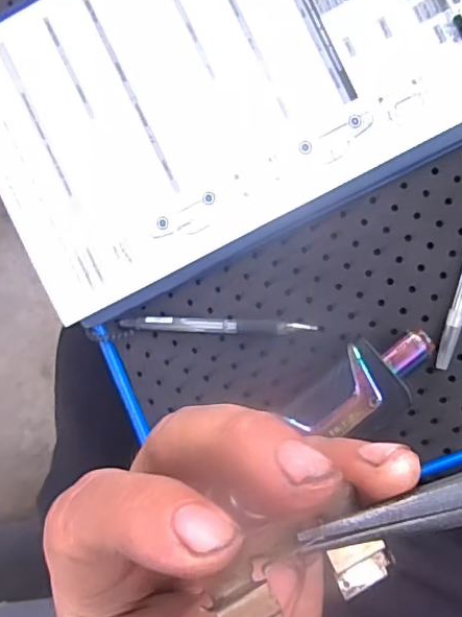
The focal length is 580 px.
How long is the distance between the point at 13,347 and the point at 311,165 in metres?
1.310

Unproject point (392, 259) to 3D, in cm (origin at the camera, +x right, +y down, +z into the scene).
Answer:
(11.1, -3.3, 39.0)

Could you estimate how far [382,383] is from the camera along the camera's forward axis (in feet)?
1.184

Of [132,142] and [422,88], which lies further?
[132,142]

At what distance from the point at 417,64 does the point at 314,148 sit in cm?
8.6

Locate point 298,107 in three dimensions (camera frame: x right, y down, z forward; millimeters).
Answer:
(47, -135, 398)

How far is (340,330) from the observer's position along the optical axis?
15.62 inches

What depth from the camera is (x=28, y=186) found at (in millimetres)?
435

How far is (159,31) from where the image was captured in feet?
1.375

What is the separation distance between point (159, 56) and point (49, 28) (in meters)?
0.082

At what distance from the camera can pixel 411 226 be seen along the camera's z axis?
0.389m

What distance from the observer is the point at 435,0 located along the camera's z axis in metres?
0.379

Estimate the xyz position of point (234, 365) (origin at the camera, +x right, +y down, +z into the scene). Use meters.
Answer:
(0.003, 0.042, 0.416)

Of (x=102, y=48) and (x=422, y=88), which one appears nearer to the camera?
(x=422, y=88)

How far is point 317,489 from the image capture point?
0.378 ft

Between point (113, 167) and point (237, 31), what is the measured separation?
0.412 ft

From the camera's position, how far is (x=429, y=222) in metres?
0.386

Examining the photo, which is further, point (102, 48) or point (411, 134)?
point (102, 48)

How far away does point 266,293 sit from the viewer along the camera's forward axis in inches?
16.19

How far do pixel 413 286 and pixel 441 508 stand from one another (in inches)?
11.14
